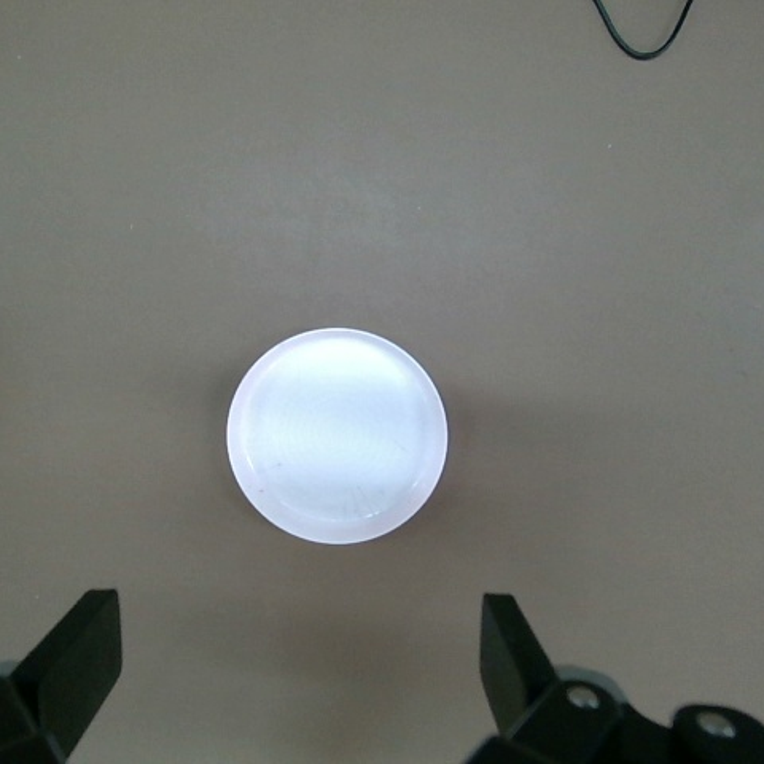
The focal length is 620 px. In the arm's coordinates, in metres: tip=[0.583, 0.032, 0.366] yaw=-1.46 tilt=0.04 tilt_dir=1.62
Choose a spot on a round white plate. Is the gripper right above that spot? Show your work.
Round white plate: pixel (338, 417)
Spot straight below the gripper: (349, 406)
Offset right in the picture: about -0.009 m
Offset up in the picture: about -0.010 m
Picture right, in the arm's axes = (cos(yaw), sin(yaw)) = (cos(-1.46), sin(-1.46)) = (0.111, -0.994)
Picture up, in the arm's axes = (-sin(yaw), cos(yaw)) = (0.994, 0.111)
Move = offset right * picture right + offset up * picture up = -0.009 * (0.111, -0.994) + (-0.010) * (0.994, 0.111) = (-0.011, 0.008) m
New position = tip + move = (0.583, 0.032) + (-0.011, 0.008) = (0.572, 0.040) m
Distance to move = sqrt((-0.011)^2 + 0.008^2) = 0.014 m
Lined up (within 0.02 m)? 0.014 < 0.02, so yes
